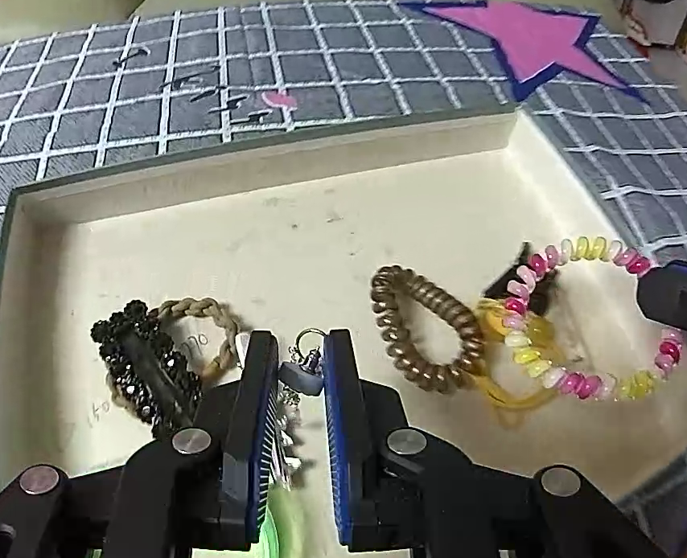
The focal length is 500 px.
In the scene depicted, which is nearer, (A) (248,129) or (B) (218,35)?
(A) (248,129)

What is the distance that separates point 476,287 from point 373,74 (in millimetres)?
185

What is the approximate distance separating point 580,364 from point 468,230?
92 mm

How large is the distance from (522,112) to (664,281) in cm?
15.9

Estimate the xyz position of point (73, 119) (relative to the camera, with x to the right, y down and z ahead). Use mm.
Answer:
(-181, -104, 286)

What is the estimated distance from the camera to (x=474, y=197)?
0.27 m

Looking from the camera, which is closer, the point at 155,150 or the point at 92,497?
the point at 92,497

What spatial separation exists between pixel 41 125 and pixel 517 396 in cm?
32.9

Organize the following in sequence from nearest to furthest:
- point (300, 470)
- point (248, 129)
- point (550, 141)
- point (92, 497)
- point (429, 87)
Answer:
point (92, 497) → point (300, 470) → point (550, 141) → point (248, 129) → point (429, 87)

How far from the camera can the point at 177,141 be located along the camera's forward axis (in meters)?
0.28

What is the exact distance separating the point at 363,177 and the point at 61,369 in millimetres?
185

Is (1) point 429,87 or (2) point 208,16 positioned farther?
(2) point 208,16

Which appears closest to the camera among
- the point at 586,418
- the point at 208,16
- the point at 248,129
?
the point at 586,418

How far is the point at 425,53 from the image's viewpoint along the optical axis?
0.36 meters

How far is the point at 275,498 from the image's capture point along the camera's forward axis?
0.17 m

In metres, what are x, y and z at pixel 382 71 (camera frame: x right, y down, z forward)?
(0.030, -0.150, 0.339)

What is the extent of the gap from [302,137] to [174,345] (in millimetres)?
121

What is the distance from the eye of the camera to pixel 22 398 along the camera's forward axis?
0.560 feet

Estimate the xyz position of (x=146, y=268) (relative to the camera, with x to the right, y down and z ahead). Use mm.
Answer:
(-95, -4, 226)

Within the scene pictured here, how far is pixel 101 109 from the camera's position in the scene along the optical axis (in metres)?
0.29

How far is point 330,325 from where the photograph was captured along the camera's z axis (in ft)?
0.72

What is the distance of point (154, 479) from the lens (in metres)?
0.07

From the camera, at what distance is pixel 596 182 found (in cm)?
28.8
